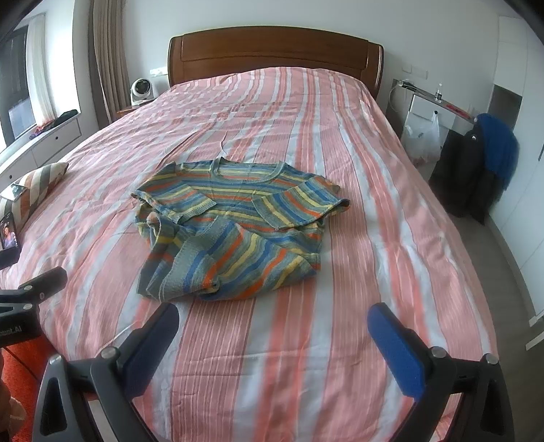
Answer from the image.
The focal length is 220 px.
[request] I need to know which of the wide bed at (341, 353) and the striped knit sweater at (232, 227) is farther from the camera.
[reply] I'd go with the striped knit sweater.
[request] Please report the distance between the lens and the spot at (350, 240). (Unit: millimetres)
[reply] Around 376 mm.
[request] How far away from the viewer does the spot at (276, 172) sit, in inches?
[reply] That's 20.4 in.
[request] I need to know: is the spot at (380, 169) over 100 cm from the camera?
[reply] no
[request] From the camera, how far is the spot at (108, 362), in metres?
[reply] The depth is 0.049 m.
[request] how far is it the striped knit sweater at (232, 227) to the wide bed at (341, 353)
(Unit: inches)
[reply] They're about 9.9 in apart.
